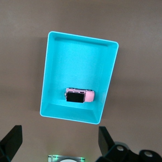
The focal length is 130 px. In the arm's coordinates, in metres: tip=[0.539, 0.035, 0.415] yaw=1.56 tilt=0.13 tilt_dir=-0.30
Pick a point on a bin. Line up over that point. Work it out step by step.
Bin: at (79, 60)
Going straight down, the gripper lands at: (69, 73)
Offset right in the picture ≈ 0.039 m
Offset up in the picture ≈ 0.053 m
Picture right, in the arm's axes = (cos(yaw), sin(yaw)) = (cos(1.56), sin(1.56)) = (0.011, 1.000)
Picture up, in the arm's axes = (-sin(yaw), cos(yaw)) = (-1.000, 0.011)
Move = offset right · picture right + offset up · picture up = 0.039 · (0.011, 1.000) + 0.053 · (-1.000, 0.011) = (-0.053, 0.040) m
Target = tip + move = (0.539, 0.035) + (-0.053, 0.040) = (0.486, 0.075) m
Distance to move = √((-0.053)² + 0.040²) = 0.066 m
Lined up already (within 0.02 m)? 0.066 ≥ 0.02, so no
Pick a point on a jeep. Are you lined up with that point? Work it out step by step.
Jeep: at (79, 96)
Going straight down, the gripper lands at: (69, 73)
Offset right in the picture ≈ 0.039 m
Offset up in the picture ≈ -0.085 m
Picture right, in the arm's axes = (cos(yaw), sin(yaw)) = (cos(1.56), sin(1.56)) = (0.011, 1.000)
Picture up, in the arm's axes = (-sin(yaw), cos(yaw)) = (-1.000, 0.011)
Move = offset right · picture right + offset up · picture up = 0.039 · (0.011, 1.000) + (-0.085) · (-1.000, 0.011) = (0.085, 0.038) m
Target = tip + move = (0.539, 0.035) + (0.085, 0.038) = (0.624, 0.073) m
Distance to move = √(0.085² + 0.038²) = 0.093 m
Lined up (within 0.02 m)? 0.093 ≥ 0.02, so no
